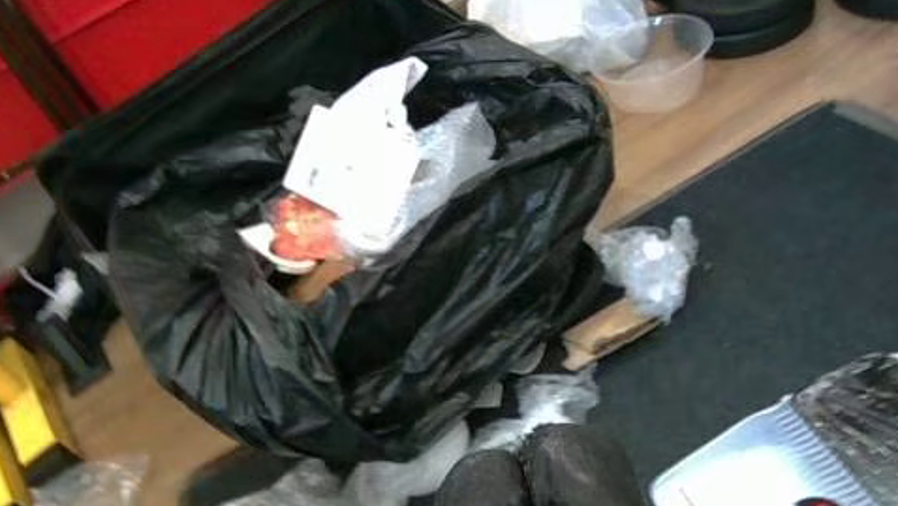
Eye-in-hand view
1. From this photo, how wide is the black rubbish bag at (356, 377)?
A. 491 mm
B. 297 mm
A.
